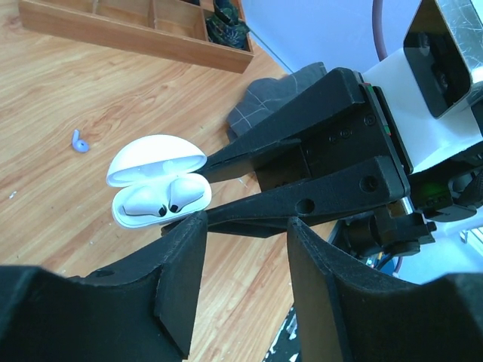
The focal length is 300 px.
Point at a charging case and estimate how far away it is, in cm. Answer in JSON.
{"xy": [153, 160], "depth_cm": 13.0}
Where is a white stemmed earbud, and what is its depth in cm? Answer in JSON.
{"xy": [185, 190], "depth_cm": 14.4}
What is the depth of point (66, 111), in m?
0.386
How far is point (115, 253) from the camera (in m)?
0.346
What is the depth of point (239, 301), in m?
0.391
